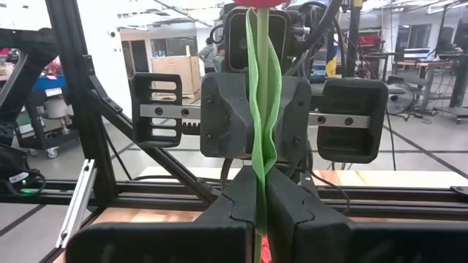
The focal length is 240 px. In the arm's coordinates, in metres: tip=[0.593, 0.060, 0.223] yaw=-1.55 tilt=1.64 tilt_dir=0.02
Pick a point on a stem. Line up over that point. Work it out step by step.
Stem: pixel (264, 36)
Spot straight below the gripper: (257, 172)
Offset right in the picture ≈ 0.002 m
Offset up in the picture ≈ 0.007 m
Picture right, in the arm's axes = (cos(yaw), sin(yaw)) = (cos(-1.55), sin(-1.55)) = (0.021, -1.000)
Picture up, in the arm's axes = (-sin(yaw), cos(yaw)) = (1.000, 0.021)
Move = offset right · picture right + offset up · picture up = 0.002 · (0.021, -1.000) + 0.007 · (1.000, 0.021) = (0.007, -0.002) m
Target = tip + move = (0.593, 0.060) + (0.007, -0.002) = (0.600, 0.058) m
Length of the move = √(0.007² + (-0.002)²) = 0.007 m
Lined up already (within 0.02 m)? 0.007 < 0.02, so yes
